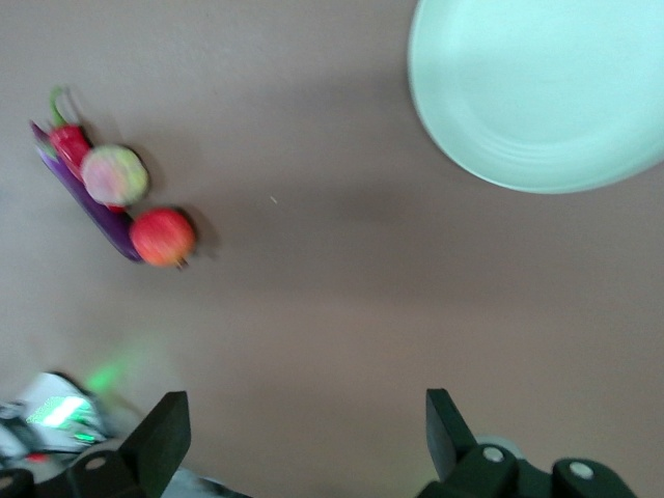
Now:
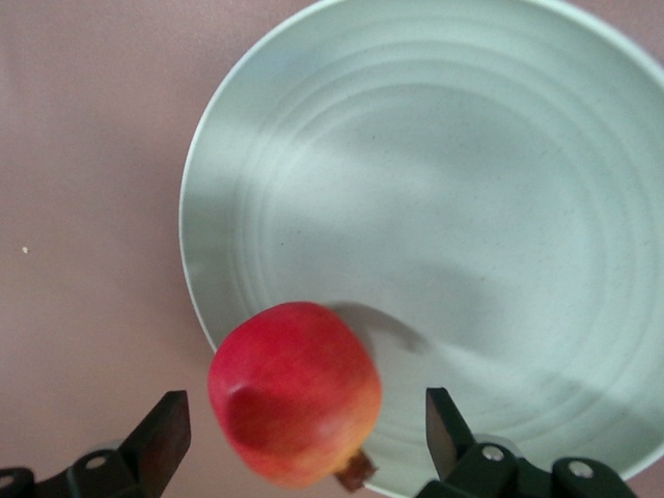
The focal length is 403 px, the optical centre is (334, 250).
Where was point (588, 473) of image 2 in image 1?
on the gripper
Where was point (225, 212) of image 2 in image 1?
[435, 75]
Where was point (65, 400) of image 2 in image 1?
[324, 304]
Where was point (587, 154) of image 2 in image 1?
out of view
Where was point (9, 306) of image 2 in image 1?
[265, 255]
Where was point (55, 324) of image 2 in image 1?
[307, 245]
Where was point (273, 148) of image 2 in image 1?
[457, 20]
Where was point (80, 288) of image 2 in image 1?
[324, 204]
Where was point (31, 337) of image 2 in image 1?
[287, 269]
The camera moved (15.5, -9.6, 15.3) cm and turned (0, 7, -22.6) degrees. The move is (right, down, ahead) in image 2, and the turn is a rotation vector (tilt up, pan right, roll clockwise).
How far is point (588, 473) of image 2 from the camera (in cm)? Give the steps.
Match in image 1: it moves with the camera, so can't triangulate
Depth ≈ 9.3 cm
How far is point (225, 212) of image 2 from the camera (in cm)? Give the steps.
Match in image 1: (435, 75)
Lens distortion: small
With the camera's turn undone = (435, 75) rotated by (0, -7, 22.6) degrees = (442, 122)
Disparity in x = 442 - 225 = 217 px
Pixels from centre = 442 - 334 = 108 px
Depth = (focal length · move right - pixels from centre · move ahead) / disparity = (403 · 15.5 - 108 · 15.3) / 217 = (6246.5 - 1652.4) / 217 = 4594.1 / 217 = 21.2 cm
